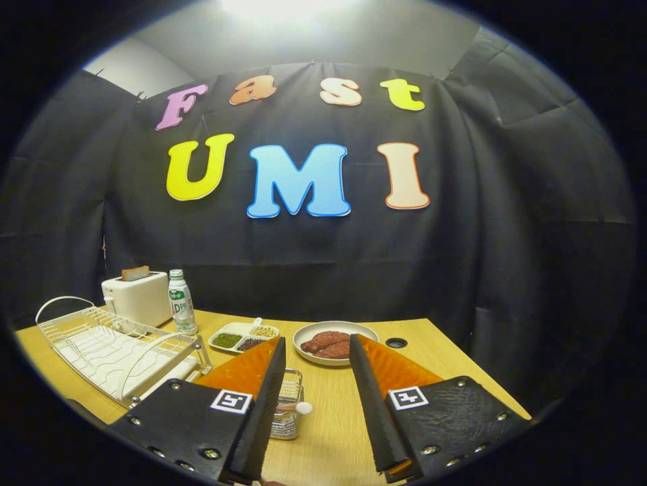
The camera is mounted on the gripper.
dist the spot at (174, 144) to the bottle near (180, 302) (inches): 31.1
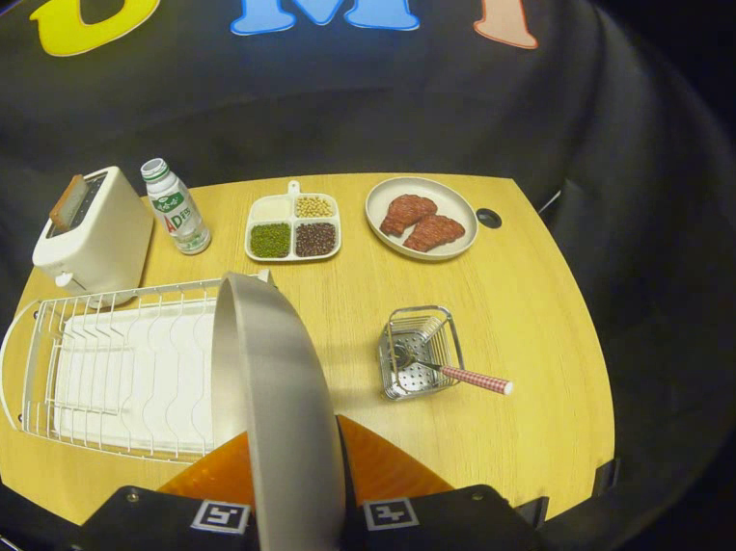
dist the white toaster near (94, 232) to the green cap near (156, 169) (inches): 5.3
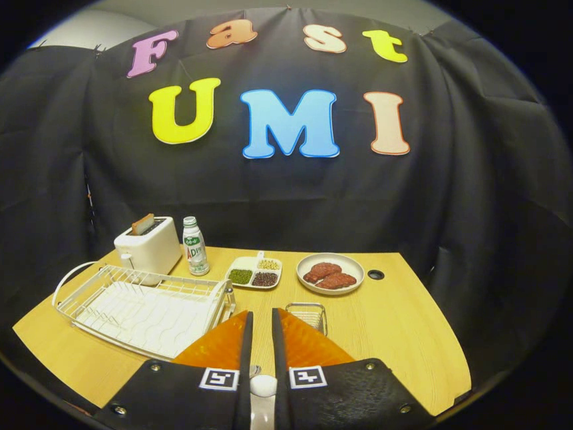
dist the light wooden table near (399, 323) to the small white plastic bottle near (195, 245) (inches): 23.3
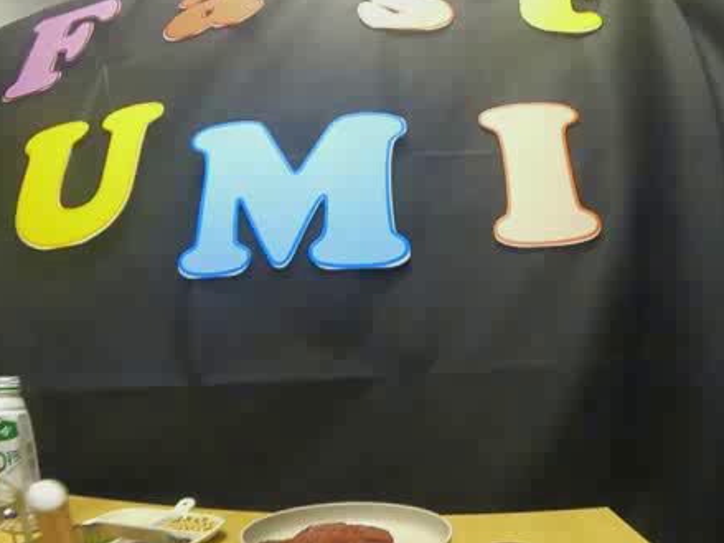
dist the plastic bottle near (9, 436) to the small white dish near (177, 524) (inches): 9.2
